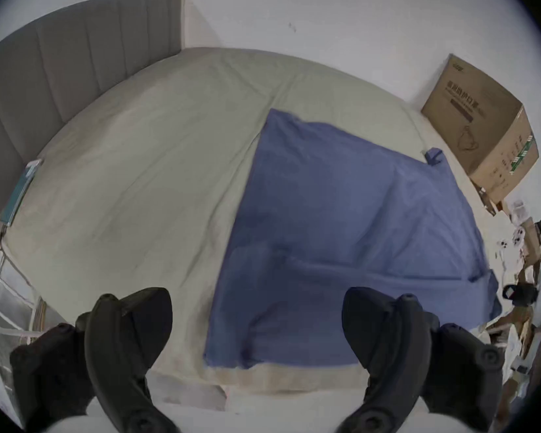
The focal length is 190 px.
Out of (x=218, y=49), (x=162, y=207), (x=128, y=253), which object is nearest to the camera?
(x=128, y=253)

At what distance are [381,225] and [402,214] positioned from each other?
6.4 centimetres

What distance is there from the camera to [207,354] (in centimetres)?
13.6

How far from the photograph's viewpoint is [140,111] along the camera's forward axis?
11.62 inches

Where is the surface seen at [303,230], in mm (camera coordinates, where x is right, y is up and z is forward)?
(40, -17, 222)

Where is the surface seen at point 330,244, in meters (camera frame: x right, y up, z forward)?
(0.073, -0.035, 0.220)

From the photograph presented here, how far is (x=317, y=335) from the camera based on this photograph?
0.541ft

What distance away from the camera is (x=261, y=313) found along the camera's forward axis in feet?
0.548

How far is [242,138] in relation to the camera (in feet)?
0.943

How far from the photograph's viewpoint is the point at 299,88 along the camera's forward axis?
45.9 centimetres

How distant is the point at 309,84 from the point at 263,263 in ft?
1.895

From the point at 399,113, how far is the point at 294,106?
0.578 meters

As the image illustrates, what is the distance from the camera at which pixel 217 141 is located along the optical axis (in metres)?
0.274

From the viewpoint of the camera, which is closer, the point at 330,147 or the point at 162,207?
the point at 162,207

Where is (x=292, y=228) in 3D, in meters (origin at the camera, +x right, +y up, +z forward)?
(0.026, -0.014, 0.220)

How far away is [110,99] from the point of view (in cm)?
31.8

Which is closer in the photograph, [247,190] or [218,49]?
[247,190]

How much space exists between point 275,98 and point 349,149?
8.41 inches

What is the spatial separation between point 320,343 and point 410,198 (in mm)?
303

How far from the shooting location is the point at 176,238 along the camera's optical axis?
0.186 meters

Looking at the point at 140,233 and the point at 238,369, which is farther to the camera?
the point at 140,233

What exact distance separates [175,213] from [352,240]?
22.3 cm

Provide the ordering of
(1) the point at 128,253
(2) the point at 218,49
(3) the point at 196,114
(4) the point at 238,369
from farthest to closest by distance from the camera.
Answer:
(2) the point at 218,49
(3) the point at 196,114
(1) the point at 128,253
(4) the point at 238,369
